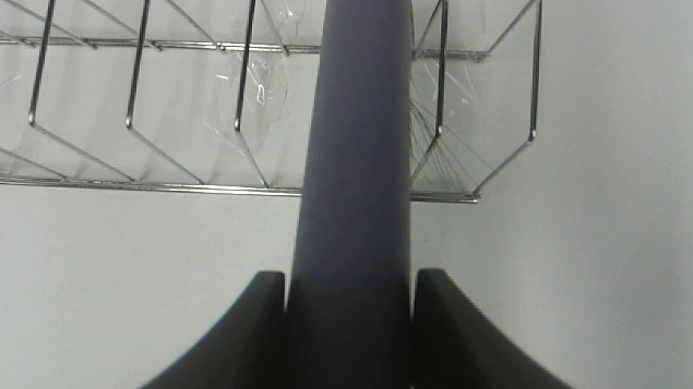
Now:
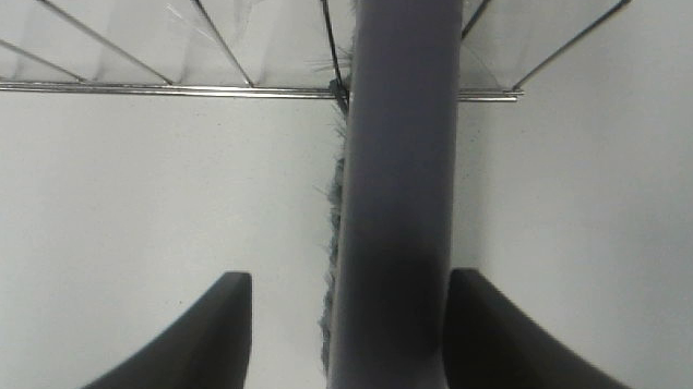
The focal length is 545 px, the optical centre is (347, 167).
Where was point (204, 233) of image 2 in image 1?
[221, 307]
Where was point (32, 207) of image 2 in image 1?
[80, 282]
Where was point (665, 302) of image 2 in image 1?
[604, 375]
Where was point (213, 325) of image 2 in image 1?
on the gripper
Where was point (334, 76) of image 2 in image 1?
hidden
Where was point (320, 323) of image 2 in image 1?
out of view
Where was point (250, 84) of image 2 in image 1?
[265, 185]
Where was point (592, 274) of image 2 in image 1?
[542, 348]
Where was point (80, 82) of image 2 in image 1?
[130, 181]
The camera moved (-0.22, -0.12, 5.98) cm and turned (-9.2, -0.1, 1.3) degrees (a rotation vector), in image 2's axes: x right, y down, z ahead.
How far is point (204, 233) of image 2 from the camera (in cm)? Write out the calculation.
In image 1: (221, 307)
Lens distortion: small
Corrected for the turn = (221, 307) rotated by (9.2, 0.1, -1.3) degrees = (228, 219)
Parallax in x = 228 - 204 = 24 px
Pixels from centre = 228 - 347 = -119 px
Depth = (focal length × move right - pixels from centre × move ahead) / parallax = (545 × (-0.22) - (-119) × 5.98) / 24 = (-119.9 - (-711.62)) / 24 = 591.72 / 24 = 24.7 cm
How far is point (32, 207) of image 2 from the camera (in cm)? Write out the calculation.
In image 1: (80, 282)
Lens distortion: small
Corrected for the turn = (80, 282) rotated by (9.2, 0.1, -1.3) degrees = (88, 199)
Parallax in x = 88 - 32 = 56 px
Pixels from centre = 88 - 347 = -259 px
Depth = (focal length × move right - pixels from centre × move ahead) / parallax = (545 × (-0.22) - (-259) × 5.98) / 56 = (-119.9 - (-1548.82)) / 56 = 1428.92 / 56 = 25.5 cm
